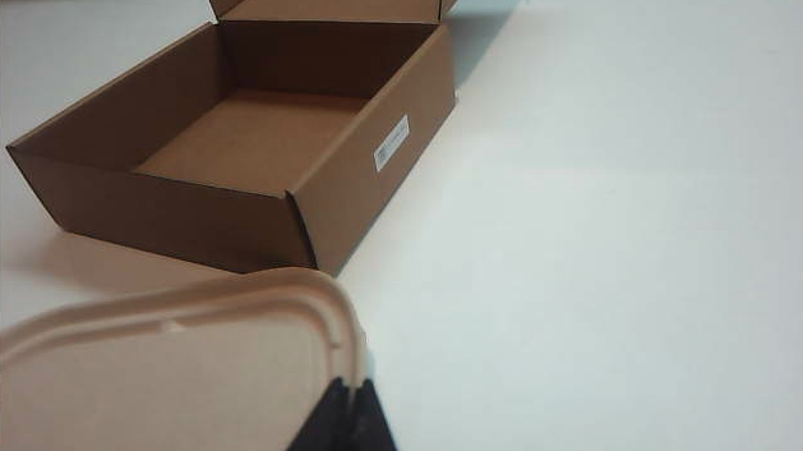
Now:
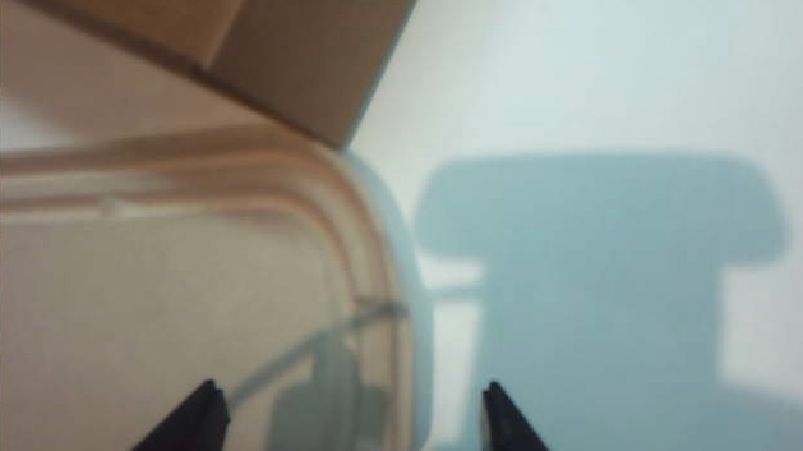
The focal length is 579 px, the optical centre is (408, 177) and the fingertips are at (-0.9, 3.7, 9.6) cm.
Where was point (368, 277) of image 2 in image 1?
[338, 334]
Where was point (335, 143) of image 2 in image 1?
[328, 273]
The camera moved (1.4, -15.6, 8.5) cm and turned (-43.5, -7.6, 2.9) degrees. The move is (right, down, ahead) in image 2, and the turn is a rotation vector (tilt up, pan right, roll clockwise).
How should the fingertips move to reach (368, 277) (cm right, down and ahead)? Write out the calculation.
Same point in image 1: (338, 334)
Lens distortion: small
With the camera's turn undone = (338, 334) rotated by (43.5, 7.6, -2.9) degrees = (413, -133)
Disparity in y = -133 - 277 = -410 px
Pixels from centre = -133 - 177 = -310 px
Depth = (focal length * move down - pixels from centre * move ahead) / disparity = (579 * (-15.6) - (-310) * 8.5) / (-410) = (-9032.4 - (-2635)) / (-410) = -6397.4 / (-410) = 15.6 cm
Right of the camera = (x - centre x) * depth / focal length = (368 - 408) * 15.6 / 579 = -1.1 cm
Down from the camera = (y - centre y) * depth / focal length = (277 - 177) * 15.6 / 579 = 2.7 cm
From the fingertips = (right, down, depth) - fingertips = (-1.1, 2.7, 15.6) - (-0.9, 3.7, 9.6) = (-0.2, -1.0, 6.0) cm
Between the fingers? no
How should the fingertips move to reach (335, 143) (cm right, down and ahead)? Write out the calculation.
Same point in image 1: (328, 273)
Lens distortion: small
With the camera's turn undone = (328, 273) rotated by (43.5, 7.6, -2.9) degrees = (395, -211)
Disparity in y = -211 - 143 = -354 px
Pixels from centre = -211 - 177 = -388 px
Depth = (focal length * move down - pixels from centre * move ahead) / disparity = (579 * (-15.6) - (-388) * 8.5) / (-354) = (-9032.4 - (-3298)) / (-354) = -5734.4 / (-354) = 16.2 cm
Right of the camera = (x - centre x) * depth / focal length = (335 - 408) * 16.2 / 579 = -2.0 cm
Down from the camera = (y - centre y) * depth / focal length = (143 - 177) * 16.2 / 579 = -1.0 cm
From the fingertips = (right, down, depth) - fingertips = (-2.0, -1.0, 16.2) - (-0.9, 3.7, 9.6) = (-1.1, -4.7, 6.6) cm
Between the fingers? no
